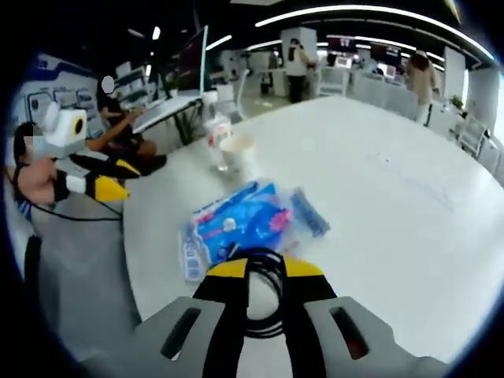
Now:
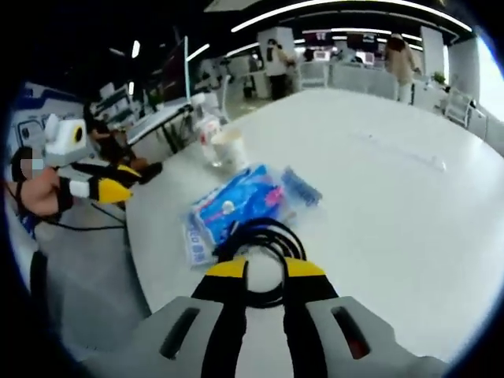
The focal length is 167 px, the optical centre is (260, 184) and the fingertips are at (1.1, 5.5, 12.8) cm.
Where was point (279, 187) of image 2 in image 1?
[286, 210]
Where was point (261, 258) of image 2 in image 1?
[259, 284]
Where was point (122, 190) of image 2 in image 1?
[119, 189]
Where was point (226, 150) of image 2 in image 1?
[234, 160]
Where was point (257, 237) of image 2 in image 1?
[256, 263]
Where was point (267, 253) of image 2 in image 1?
[264, 281]
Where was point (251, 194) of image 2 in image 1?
[256, 213]
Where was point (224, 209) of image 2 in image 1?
[224, 226]
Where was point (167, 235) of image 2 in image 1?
[163, 240]
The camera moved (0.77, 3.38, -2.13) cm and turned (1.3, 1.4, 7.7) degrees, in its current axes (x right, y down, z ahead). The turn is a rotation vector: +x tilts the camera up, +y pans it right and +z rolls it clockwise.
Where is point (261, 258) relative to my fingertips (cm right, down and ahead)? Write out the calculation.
Match in image 1: (259, 284)
Lens distortion: too large to triangulate
Depth ≈ 20.2 cm
Right of the camera ≈ 0.2 cm
Down from the camera ≈ 9.6 cm
From the fingertips = (right, down, depth) - fingertips = (0.2, 9.6, 20.2) - (1.1, 5.5, 12.8) = (-0.9, 4.1, 7.4) cm
Would closing now pinch that exact spot? no
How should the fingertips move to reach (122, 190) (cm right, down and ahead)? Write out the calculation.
Match in image 1: (119, 189)
Lens distortion: too large to triangulate
Depth ≈ 15.7 cm
Right of the camera ≈ -17.3 cm
Down from the camera ≈ 0.7 cm
From the fingertips = (right, down, depth) - fingertips = (-17.3, 0.7, 15.7) - (1.1, 5.5, 12.8) = (-18.4, -4.8, 2.9) cm
Would closing now pinch that exact spot? no
